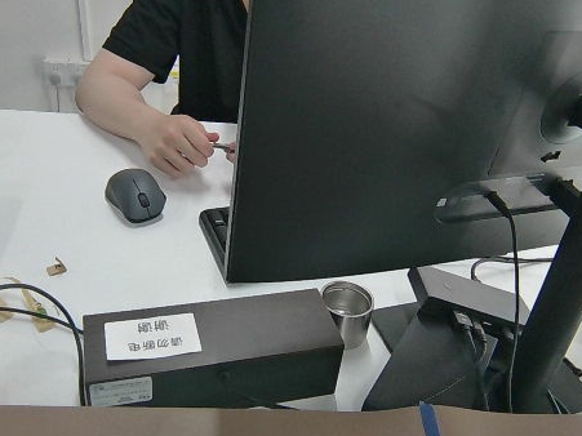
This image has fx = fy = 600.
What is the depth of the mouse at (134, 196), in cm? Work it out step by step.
Real span ≈ 6.3 cm
Opposite edges: (120, 211), (153, 178)
Span in pixels = √((153 − 120)² + (211 − 178)²) = 47 px
Depth = focal length × real span ÷ span in pixels = 600 × 6.3 ÷ 47 = 80.4 cm
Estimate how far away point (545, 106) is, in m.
0.46
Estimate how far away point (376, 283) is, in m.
0.72
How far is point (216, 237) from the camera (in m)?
0.74
